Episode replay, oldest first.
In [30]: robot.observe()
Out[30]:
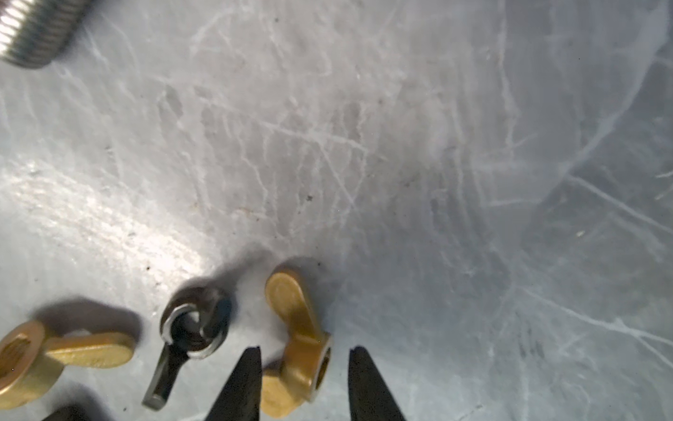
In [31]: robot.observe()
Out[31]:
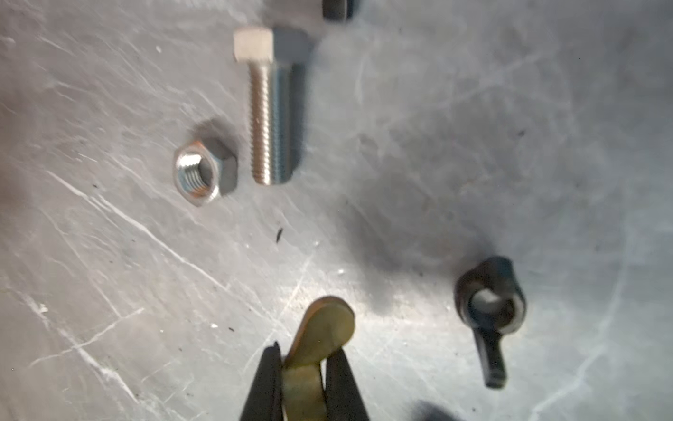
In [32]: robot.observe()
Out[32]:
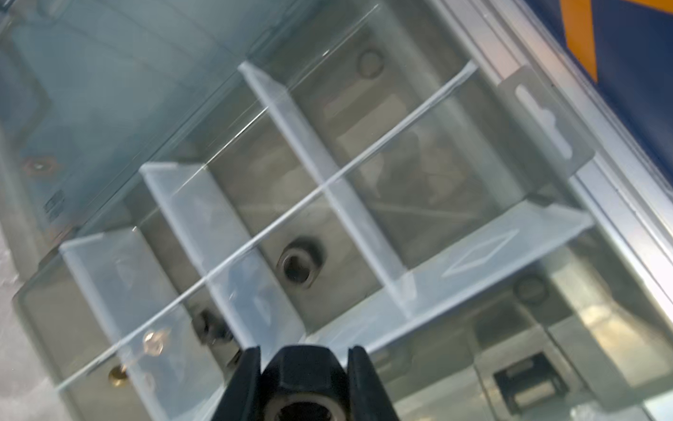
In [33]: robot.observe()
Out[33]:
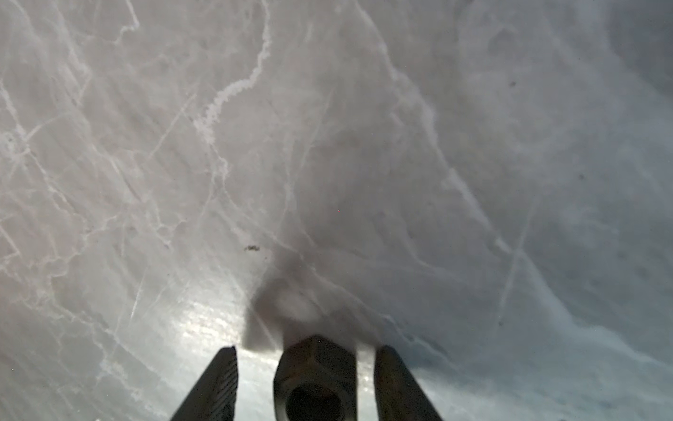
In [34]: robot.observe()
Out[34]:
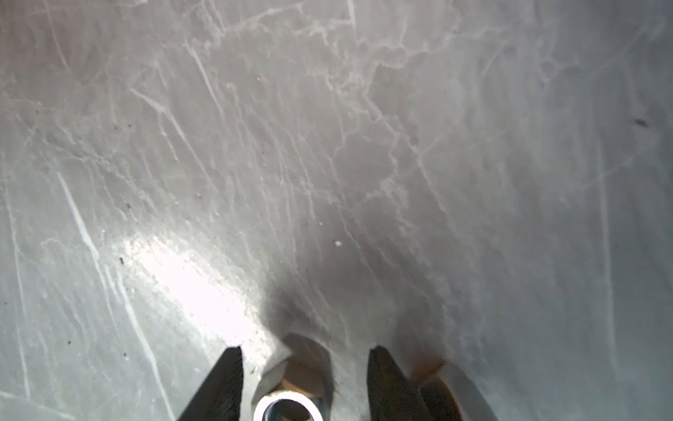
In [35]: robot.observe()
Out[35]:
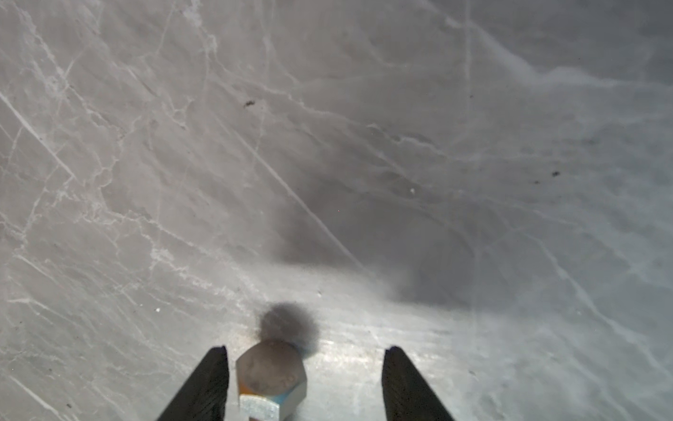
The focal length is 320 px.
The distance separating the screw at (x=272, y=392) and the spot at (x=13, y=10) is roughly 17 cm.
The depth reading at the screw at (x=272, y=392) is 11 cm.
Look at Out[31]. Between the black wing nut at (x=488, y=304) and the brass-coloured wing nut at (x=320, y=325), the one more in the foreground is the brass-coloured wing nut.
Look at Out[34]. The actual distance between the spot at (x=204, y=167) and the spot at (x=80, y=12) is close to 7 cm.
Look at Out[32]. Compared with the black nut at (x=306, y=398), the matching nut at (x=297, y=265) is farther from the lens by 13 cm.
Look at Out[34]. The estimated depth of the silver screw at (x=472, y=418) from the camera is 9 cm.
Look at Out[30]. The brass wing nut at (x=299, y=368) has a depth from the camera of 10 cm.
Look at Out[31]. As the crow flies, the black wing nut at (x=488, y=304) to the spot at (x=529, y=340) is 2 cm.
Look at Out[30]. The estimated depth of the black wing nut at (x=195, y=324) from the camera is 10 cm.
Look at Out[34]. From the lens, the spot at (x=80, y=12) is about 10 cm away.
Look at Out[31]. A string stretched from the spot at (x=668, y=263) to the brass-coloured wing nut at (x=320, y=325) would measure 10 cm.
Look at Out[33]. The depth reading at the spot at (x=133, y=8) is 8 cm.
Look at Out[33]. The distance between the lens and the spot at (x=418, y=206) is 9 cm.
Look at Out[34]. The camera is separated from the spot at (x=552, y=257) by 10 cm.
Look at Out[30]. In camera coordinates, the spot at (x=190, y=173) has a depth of 9 cm.
